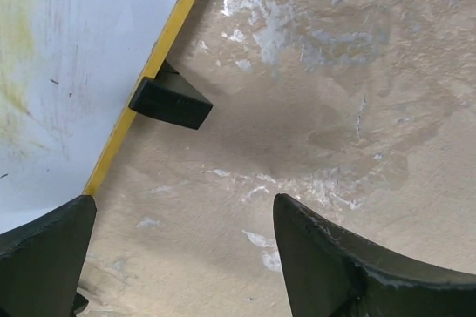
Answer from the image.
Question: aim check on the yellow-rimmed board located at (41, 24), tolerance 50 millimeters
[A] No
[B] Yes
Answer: [A]

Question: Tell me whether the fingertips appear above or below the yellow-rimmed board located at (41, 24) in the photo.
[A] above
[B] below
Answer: [B]

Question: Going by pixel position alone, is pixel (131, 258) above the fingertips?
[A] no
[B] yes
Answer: [A]

